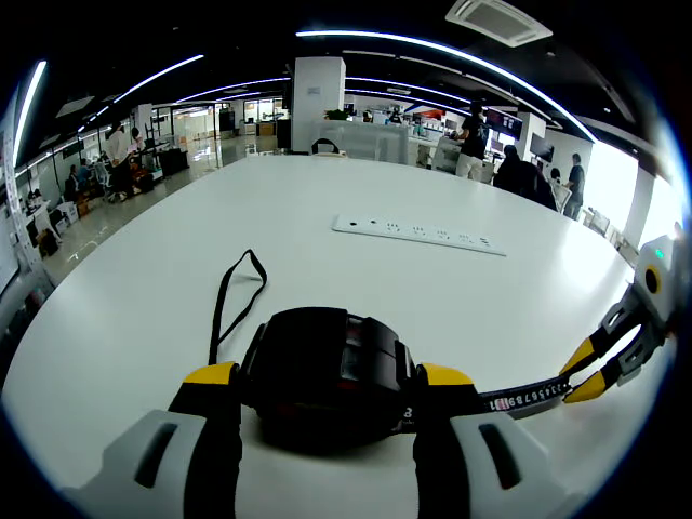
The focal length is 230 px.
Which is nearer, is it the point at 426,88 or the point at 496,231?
the point at 496,231

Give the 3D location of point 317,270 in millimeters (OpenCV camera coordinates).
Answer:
(-22, 11, 250)

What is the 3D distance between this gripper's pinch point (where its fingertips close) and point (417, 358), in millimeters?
81

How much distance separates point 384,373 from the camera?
7.8 cm

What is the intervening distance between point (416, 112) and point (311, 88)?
2.844 metres

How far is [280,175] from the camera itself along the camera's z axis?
0.567m

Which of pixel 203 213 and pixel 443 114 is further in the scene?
pixel 443 114

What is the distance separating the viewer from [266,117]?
187.38 inches

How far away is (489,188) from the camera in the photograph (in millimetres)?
734

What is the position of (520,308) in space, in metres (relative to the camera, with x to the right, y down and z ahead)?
(0.227, 0.060, 0.208)

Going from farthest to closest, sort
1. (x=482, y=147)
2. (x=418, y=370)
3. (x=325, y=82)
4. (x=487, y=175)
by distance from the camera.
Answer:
(x=325, y=82), (x=487, y=175), (x=482, y=147), (x=418, y=370)

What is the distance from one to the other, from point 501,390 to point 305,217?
345mm

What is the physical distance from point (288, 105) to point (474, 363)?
562.7 cm

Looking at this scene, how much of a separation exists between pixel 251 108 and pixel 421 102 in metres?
4.498

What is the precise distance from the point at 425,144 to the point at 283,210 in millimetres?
2922

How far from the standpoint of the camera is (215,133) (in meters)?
4.646

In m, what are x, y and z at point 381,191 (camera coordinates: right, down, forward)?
(0.098, -0.155, 0.488)

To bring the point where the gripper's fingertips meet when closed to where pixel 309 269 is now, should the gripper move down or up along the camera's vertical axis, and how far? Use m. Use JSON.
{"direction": "up", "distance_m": 0.048}

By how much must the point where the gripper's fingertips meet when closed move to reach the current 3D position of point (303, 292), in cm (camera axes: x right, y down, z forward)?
(-3.7, -2.7, 10.5)

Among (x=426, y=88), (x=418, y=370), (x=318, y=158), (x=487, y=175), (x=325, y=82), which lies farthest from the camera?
(x=426, y=88)

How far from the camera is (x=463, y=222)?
0.399 m

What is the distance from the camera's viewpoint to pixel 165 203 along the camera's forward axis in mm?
411

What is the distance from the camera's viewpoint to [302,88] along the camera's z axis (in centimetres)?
375.7

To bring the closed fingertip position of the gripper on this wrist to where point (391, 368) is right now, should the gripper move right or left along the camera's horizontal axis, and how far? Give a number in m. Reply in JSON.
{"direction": "right", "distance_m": 0.019}

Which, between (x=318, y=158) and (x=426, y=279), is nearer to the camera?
(x=426, y=279)

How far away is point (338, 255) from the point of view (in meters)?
0.277

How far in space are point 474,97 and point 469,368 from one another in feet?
22.769
